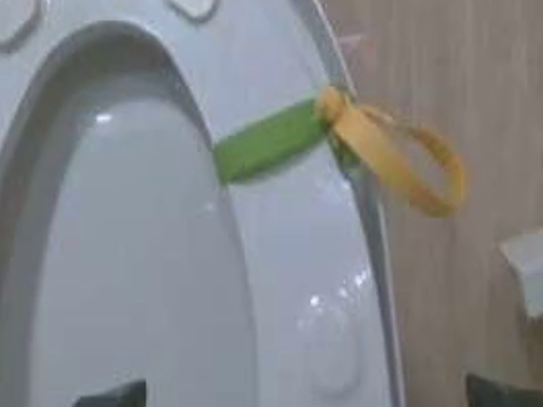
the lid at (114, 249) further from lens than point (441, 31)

no

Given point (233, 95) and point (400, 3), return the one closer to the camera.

point (233, 95)

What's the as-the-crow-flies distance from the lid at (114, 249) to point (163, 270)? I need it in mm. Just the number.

39

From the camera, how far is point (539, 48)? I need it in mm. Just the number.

747

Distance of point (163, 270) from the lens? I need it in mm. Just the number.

495

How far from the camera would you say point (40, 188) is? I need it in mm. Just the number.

493

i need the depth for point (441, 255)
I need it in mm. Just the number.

777

